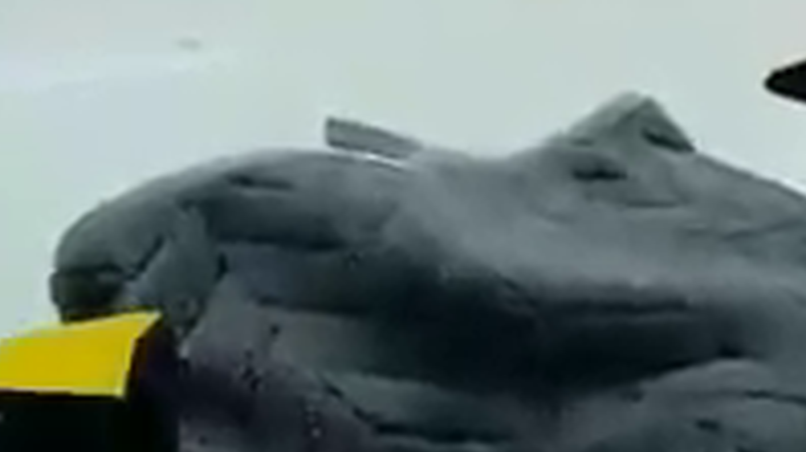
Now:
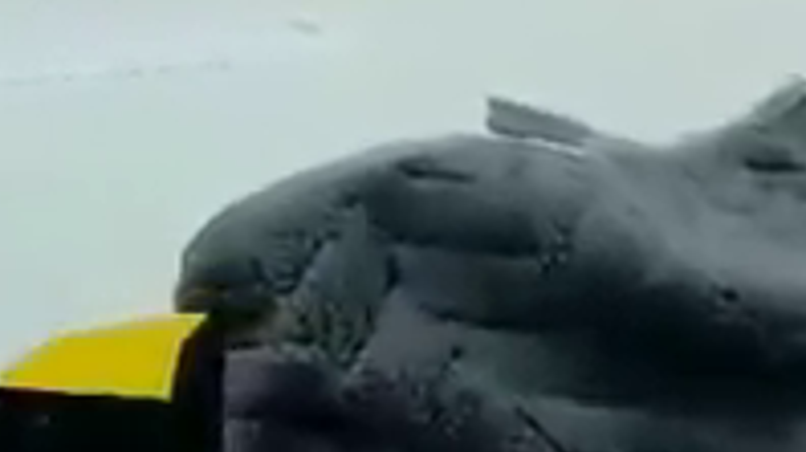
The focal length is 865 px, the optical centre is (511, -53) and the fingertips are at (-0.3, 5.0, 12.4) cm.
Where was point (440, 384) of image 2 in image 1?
[257, 356]
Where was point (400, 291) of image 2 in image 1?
[229, 280]
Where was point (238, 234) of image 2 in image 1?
[99, 231]
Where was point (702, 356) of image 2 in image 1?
[488, 339]
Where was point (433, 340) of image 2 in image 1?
[255, 320]
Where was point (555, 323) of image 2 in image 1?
[359, 308]
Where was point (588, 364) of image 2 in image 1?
[387, 343]
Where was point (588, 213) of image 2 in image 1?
[394, 216]
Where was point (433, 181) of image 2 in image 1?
[259, 189]
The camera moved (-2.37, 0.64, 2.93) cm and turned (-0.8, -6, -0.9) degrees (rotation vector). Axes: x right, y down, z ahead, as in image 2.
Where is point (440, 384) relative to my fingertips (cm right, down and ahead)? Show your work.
Match in image 1: (257, 356)
Lens distortion: too large to triangulate
Depth ≈ 13.0 cm
Right of the camera ≈ -1.2 cm
Down from the camera ≈ 7.3 cm
Offset = (right, down, depth) - fingertips = (-1.2, 7.3, 13.0) - (-0.3, 5.0, 12.4) = (-0.9, 2.3, 0.6) cm
If I closed now, would that point be between the fingertips? no
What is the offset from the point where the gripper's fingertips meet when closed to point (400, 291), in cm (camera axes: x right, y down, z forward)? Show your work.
Match in image 1: (229, 280)
Lens distortion: too large to triangulate
Depth ≈ 14.7 cm
Right of the camera ≈ -2.0 cm
Down from the camera ≈ 6.2 cm
Offset = (right, down, depth) - fingertips = (-2.0, 6.2, 14.7) - (-0.3, 5.0, 12.4) = (-1.7, 1.2, 2.3) cm
If I closed now, would that point be between the fingertips? no
